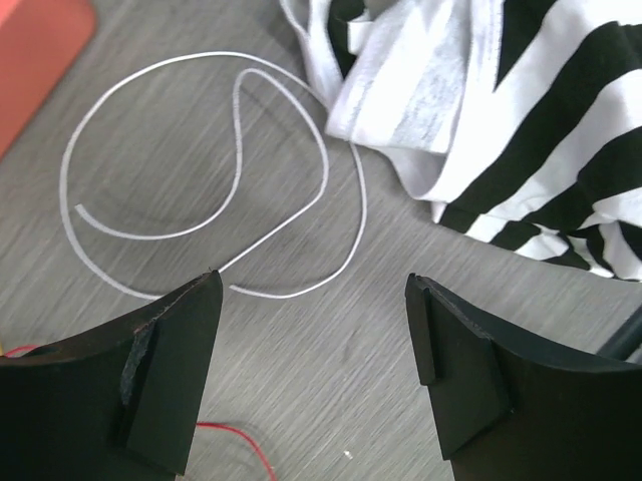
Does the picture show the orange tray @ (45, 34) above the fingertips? Yes.
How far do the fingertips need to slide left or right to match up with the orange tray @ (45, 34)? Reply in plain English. For the fingers to line up with the orange tray @ (45, 34), the hand should shift 0.125 m to the left.
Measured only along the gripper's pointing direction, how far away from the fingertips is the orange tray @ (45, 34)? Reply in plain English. Along where the gripper points, the separation between its tips and the orange tray @ (45, 34) is 0.104 m.
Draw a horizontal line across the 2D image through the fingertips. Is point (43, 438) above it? No.
